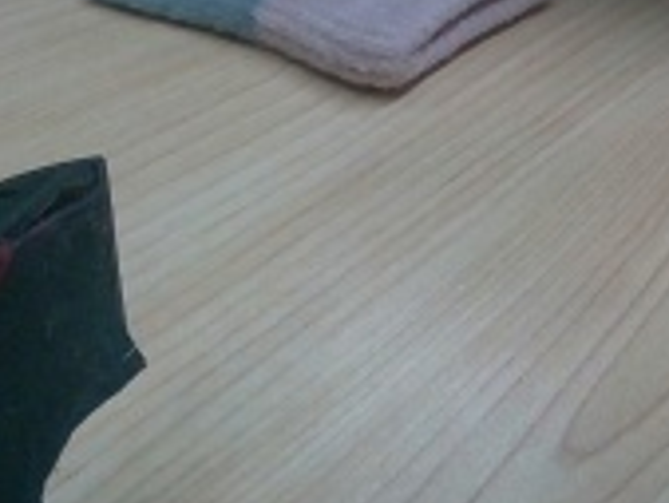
What is the depth value of the spot at pixel [389, 132]? A rough figure will do. Say it as you would aloud.
Twenty-one centimetres

Of the spot at pixel [263, 132] and the spot at pixel [477, 263], which has the smaller depth?
The spot at pixel [477, 263]

How far is the spot at pixel [667, 485] from where the picture was taken? A rough figure will do. Say it as you would aloud.
Fourteen centimetres

distance from camera to the spot at pixel [433, 433]? A rough figure will do. Say it as you would aloud.
Fifteen centimetres

Depth difference? the spot at pixel [310, 112] vs. the spot at pixel [310, 326]. A rough figure will do. Say it as you would aloud.
Five centimetres

